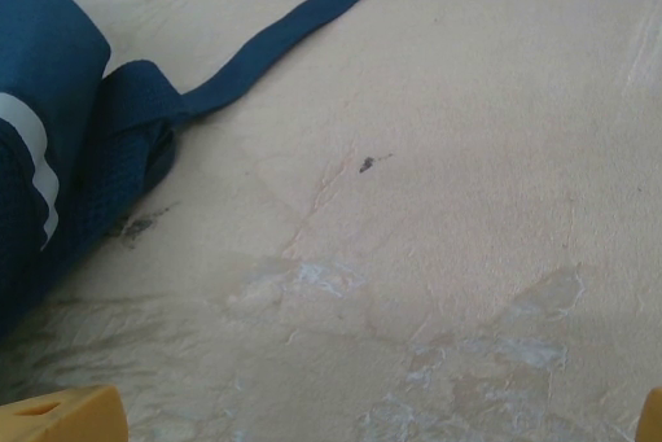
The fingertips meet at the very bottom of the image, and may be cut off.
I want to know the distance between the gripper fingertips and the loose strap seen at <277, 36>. It's 22.9 cm.
